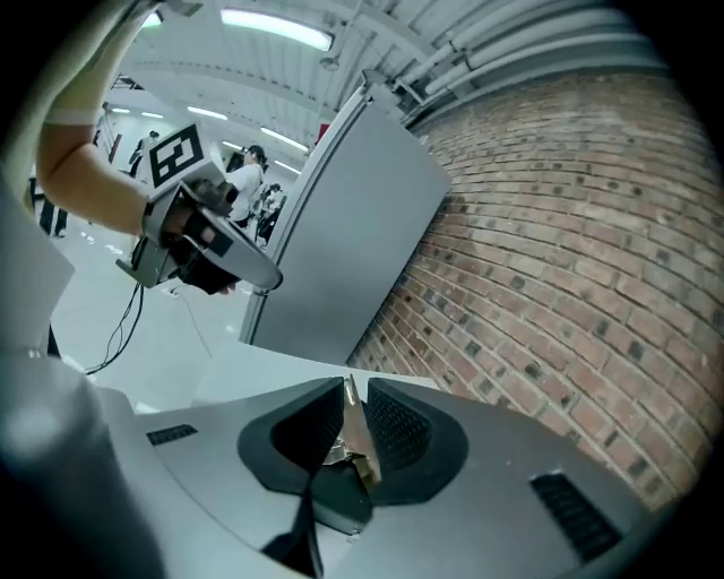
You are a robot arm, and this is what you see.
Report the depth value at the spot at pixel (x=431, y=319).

Roughly 621 mm.

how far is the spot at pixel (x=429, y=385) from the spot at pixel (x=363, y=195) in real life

I get 682 mm.

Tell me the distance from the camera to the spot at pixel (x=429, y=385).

Its depth is about 482 mm.

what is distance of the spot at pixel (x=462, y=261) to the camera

Close to 584 mm.

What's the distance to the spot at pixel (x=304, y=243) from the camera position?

Looks like 577 mm.

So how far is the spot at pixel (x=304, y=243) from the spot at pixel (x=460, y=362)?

Somewhere around 651 mm.

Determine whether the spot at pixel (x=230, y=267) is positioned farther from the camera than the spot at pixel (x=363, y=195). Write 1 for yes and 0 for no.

0

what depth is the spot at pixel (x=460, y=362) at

Roughly 466 mm.

